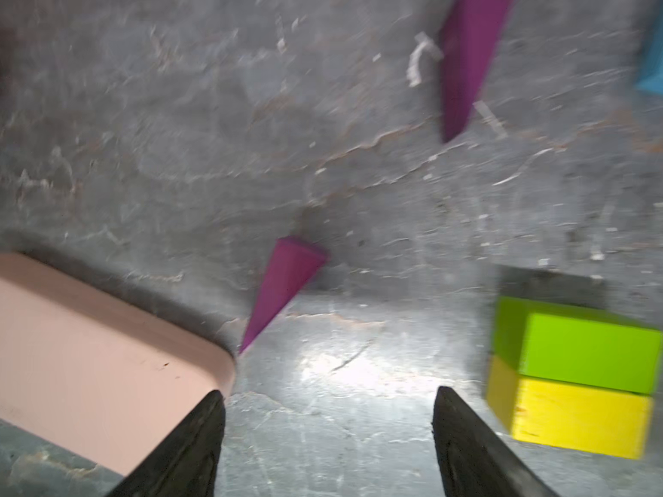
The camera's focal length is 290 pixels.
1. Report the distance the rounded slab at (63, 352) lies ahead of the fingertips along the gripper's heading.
About 4.5 centimeters, forward only.
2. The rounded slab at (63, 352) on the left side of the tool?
yes
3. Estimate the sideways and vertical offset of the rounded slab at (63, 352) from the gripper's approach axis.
Shift 13.4 centimeters to the left and 2.2 centimeters down.
